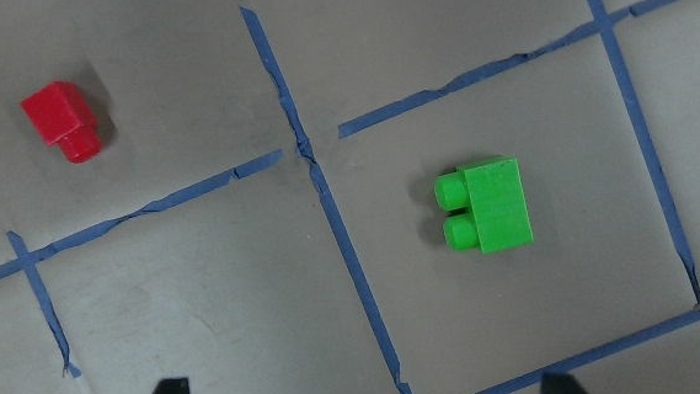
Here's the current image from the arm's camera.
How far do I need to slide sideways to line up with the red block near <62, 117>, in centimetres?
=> Just about 19.6 cm to the left.
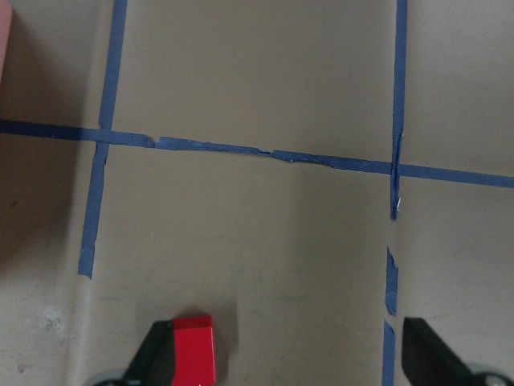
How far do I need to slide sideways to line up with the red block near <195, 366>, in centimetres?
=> Just about 5.3 cm to the left.
